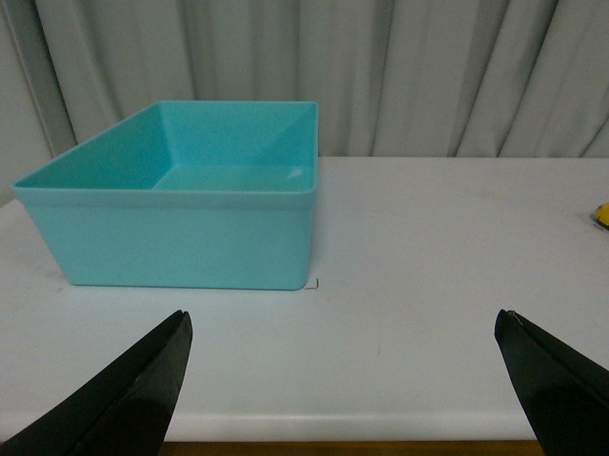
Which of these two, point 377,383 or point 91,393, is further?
point 377,383

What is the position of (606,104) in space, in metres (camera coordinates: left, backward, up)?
(-0.476, -0.593, 0.204)

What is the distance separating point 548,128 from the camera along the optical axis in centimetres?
61.7

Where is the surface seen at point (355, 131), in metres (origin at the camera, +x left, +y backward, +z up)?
(-0.084, -0.619, 0.167)

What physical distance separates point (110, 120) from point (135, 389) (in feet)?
2.07

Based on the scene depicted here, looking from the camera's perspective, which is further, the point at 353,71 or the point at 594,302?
the point at 353,71

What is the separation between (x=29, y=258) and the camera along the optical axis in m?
0.41

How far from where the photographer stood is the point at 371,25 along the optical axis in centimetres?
52.5

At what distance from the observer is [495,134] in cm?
62.7

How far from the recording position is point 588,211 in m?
0.52

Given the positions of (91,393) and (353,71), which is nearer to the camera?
(91,393)

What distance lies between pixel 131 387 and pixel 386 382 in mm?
235

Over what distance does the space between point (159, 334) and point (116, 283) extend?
12.25 inches

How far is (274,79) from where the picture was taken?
22.84 inches

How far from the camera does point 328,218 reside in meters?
0.49

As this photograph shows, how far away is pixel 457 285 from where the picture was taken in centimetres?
37.4

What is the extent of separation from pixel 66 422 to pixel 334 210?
462 mm

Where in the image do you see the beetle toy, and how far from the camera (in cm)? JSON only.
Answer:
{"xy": [602, 216], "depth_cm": 48.5}
